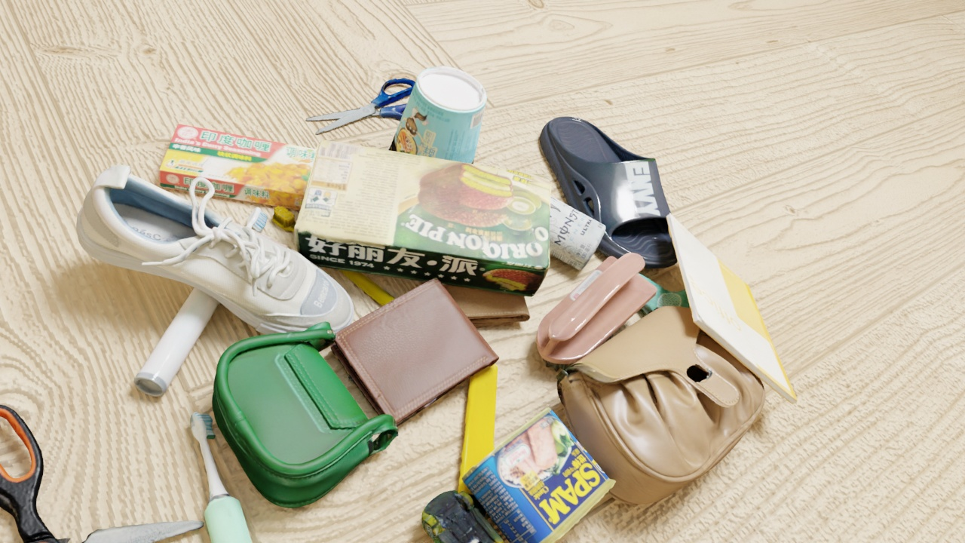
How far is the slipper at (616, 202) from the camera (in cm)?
84.7
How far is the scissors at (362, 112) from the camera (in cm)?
86.9
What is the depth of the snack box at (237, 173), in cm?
73.3
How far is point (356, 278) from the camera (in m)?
0.684
